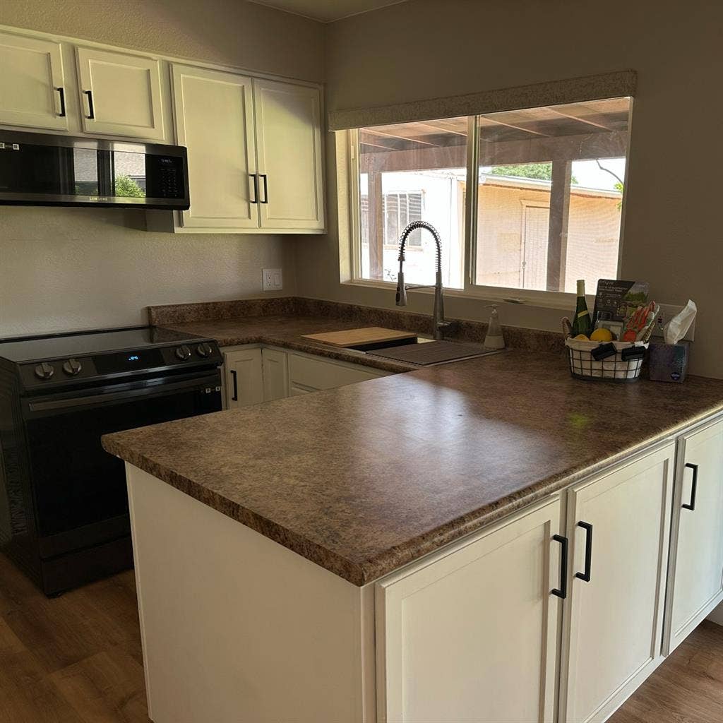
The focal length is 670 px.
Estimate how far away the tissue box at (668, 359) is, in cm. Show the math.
Edge pixels: (663, 340), (663, 382)
Physical size ~ 13.6 cm
Size in pixels = 382 - 340 = 42 px
Depth = focal length * physical size / size in pixels = 670 * 13.6 / 42 = 217.0 cm
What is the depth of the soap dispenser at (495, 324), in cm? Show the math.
Edge pixels: (492, 305), (499, 349)
Physical size ~ 18.7 cm
Size in pixels = sqrt((499 - 492)**2 + (349 - 305)**2) = 45 px
Depth = focal length * physical size / size in pixels = 670 * 18.7 / 45 = 278.4 cm
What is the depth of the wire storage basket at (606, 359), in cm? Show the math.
Edge pixels: (567, 355), (644, 360)
Physical size ~ 25.2 cm
Size in pixels = sqrt((644 - 567)**2 + (360 - 355)**2) = 77 px
Depth = focal length * physical size / size in pixels = 670 * 25.2 / 77 = 219.3 cm
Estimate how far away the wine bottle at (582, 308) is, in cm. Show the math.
Edge pixels: (584, 280), (580, 335)
Physical size ~ 19.2 cm
Size in pixels = sqrt((584 - 580)**2 + (335 - 280)**2) = 55 px
Depth = focal length * physical size / size in pixels = 670 * 19.2 / 55 = 233.9 cm
